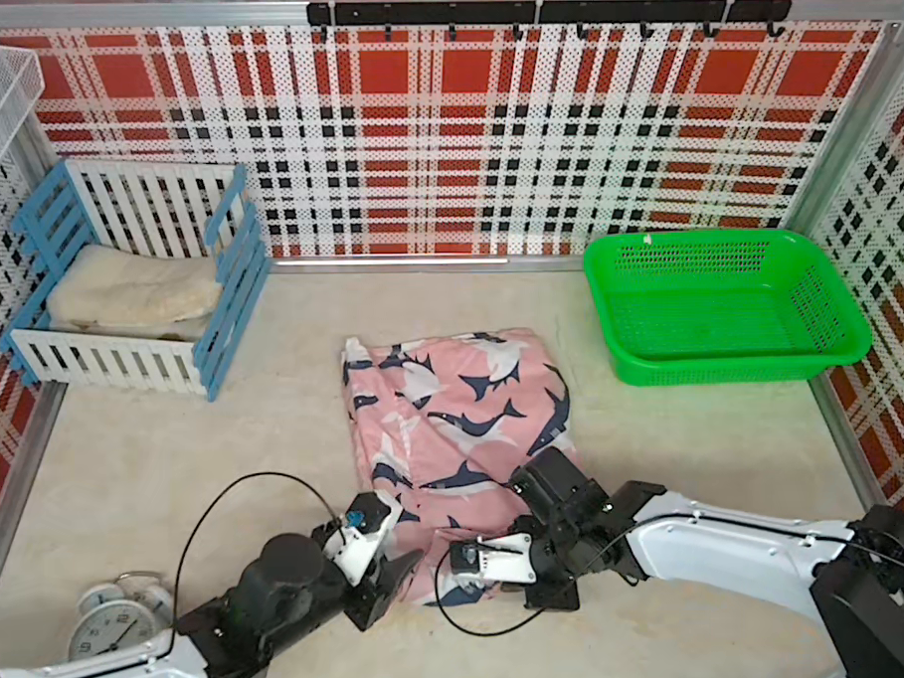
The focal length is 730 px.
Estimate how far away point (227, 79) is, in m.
1.017
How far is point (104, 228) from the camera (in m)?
1.199
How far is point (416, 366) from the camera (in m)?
1.096
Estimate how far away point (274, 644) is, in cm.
66.9
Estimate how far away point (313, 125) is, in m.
1.090
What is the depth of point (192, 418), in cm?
105.2
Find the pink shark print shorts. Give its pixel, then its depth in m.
(443, 427), 1.032 m
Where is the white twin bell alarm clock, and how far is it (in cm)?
(121, 614), 83.2 cm
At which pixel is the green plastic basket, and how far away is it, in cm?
(696, 308), 118.3 cm
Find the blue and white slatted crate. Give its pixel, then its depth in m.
(136, 271), 1.175 m
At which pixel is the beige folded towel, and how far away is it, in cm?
(99, 287), 114.0 cm
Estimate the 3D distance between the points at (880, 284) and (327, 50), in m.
0.833
